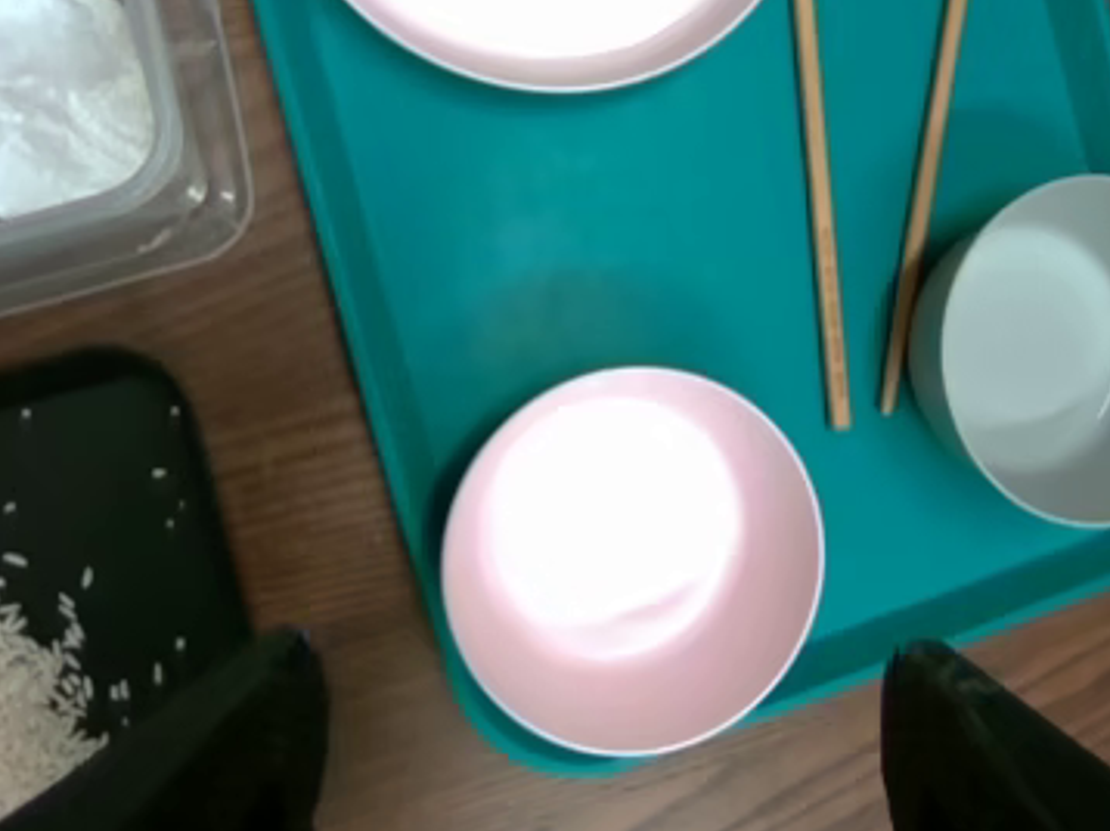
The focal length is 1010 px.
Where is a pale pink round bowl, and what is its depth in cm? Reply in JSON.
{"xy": [630, 547], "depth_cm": 35.3}
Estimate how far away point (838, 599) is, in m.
0.370
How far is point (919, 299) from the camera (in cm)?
37.0
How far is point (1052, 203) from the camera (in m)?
0.353
